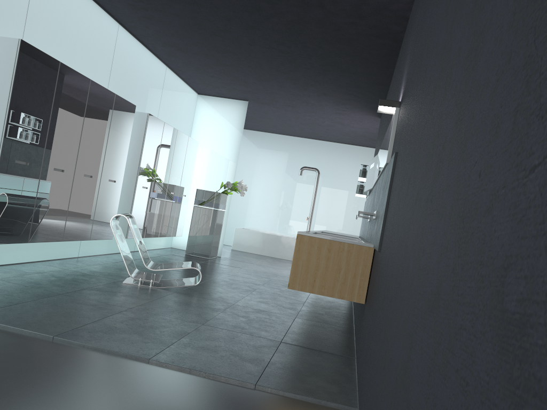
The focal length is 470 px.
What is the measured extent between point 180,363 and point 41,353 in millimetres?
948

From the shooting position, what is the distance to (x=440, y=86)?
1972 mm

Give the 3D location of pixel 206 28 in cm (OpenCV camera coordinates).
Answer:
(-99, -280, 708)

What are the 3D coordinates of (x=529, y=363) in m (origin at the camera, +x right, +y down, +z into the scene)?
(0.35, 0.20, 0.65)

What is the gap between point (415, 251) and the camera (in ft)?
6.12

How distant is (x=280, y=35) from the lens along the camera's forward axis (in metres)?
6.87

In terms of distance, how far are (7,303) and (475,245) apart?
436 centimetres

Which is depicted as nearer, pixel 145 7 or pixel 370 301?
pixel 370 301

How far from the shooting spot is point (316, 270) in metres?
4.48

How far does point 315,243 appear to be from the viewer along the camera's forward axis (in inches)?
177

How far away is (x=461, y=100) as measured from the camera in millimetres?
1469

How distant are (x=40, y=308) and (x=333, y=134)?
34.7ft

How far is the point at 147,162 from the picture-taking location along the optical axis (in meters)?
8.46

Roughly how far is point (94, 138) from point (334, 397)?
5.05 meters

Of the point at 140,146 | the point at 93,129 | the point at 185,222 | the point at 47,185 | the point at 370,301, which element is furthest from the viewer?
the point at 185,222

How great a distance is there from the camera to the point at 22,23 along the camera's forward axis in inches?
217

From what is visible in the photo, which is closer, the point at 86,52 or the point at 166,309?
the point at 166,309

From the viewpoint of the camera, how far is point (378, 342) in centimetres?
267

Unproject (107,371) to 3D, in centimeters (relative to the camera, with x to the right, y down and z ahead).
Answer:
(-110, 104, 314)

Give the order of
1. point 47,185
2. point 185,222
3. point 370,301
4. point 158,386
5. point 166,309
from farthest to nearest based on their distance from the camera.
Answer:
point 185,222 > point 47,185 > point 166,309 > point 370,301 > point 158,386

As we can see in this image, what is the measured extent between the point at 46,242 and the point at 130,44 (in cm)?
360

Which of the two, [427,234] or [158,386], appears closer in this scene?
[427,234]

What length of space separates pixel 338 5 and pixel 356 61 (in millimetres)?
1817
